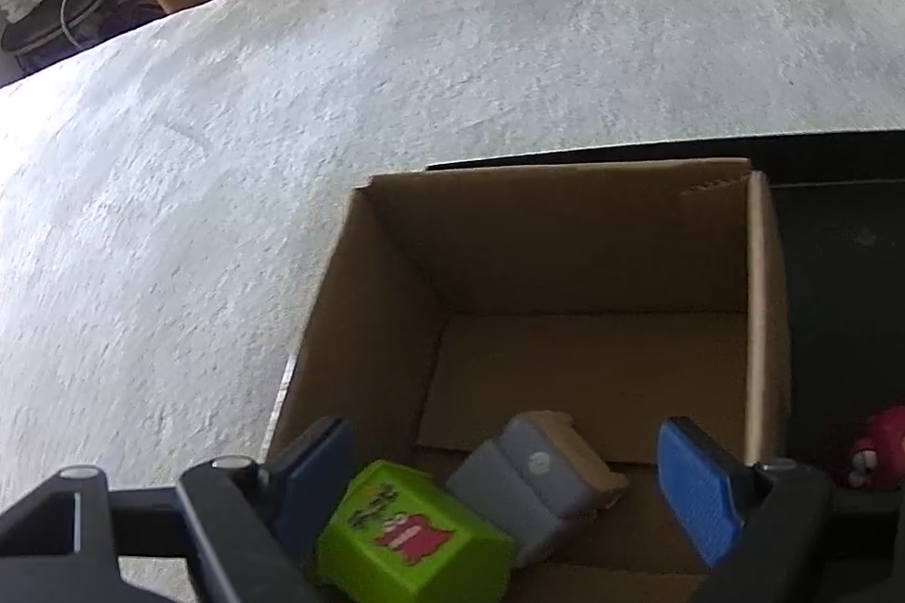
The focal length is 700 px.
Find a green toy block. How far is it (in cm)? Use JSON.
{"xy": [399, 546], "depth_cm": 20.4}
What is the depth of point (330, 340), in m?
0.246
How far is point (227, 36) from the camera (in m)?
0.661
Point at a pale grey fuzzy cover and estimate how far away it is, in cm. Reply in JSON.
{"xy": [86, 275], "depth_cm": 48.3}
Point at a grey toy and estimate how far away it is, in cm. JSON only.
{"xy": [540, 482], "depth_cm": 23.2}
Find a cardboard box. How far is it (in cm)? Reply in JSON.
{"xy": [622, 296], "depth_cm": 29.2}
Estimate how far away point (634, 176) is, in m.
0.233
